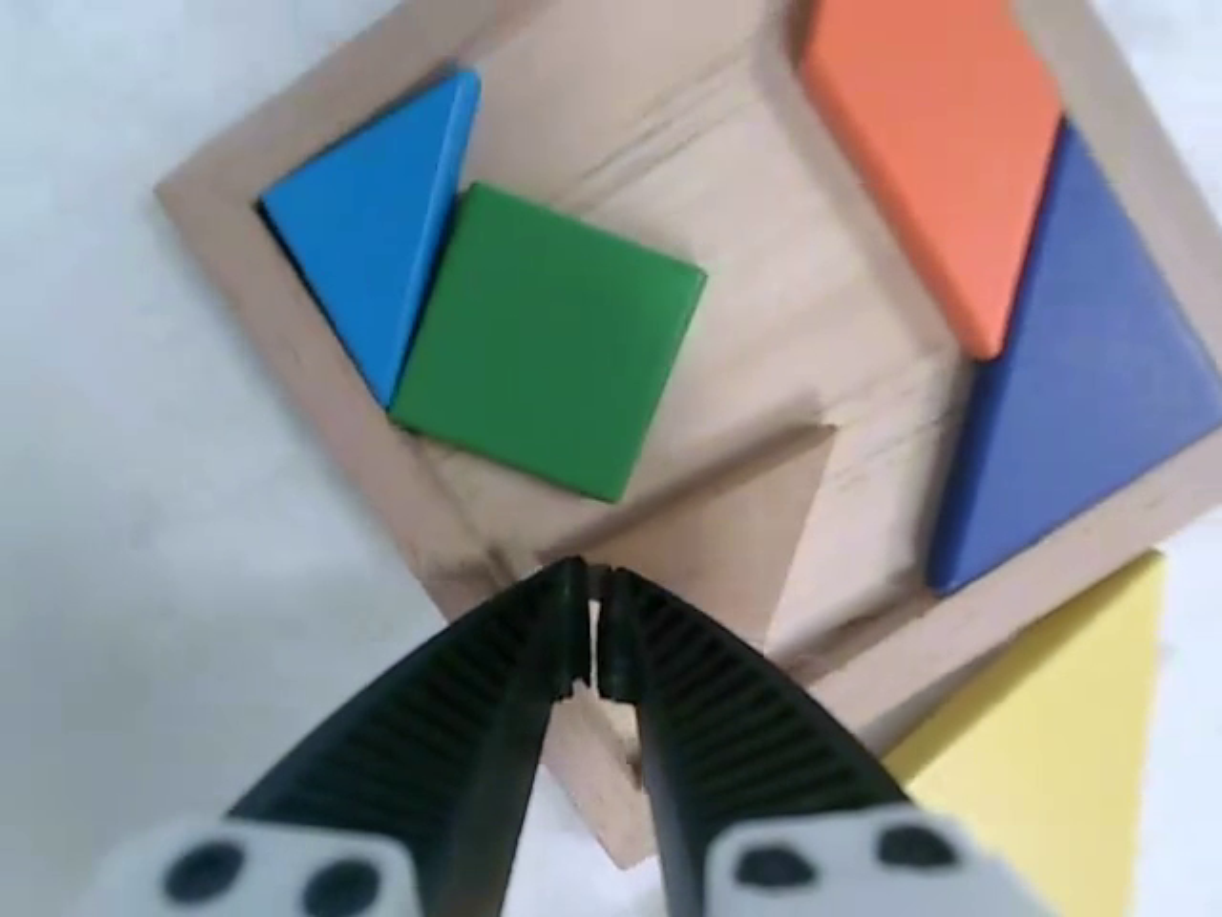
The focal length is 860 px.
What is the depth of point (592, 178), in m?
0.125
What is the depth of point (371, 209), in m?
0.118
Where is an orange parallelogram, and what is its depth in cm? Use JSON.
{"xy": [936, 161], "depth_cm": 12.0}
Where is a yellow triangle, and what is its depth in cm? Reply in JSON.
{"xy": [1041, 767], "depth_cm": 13.4}
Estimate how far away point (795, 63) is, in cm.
12.1
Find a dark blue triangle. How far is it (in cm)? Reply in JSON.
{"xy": [1089, 383], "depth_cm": 12.5}
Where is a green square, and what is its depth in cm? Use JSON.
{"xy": [548, 339], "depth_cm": 12.1}
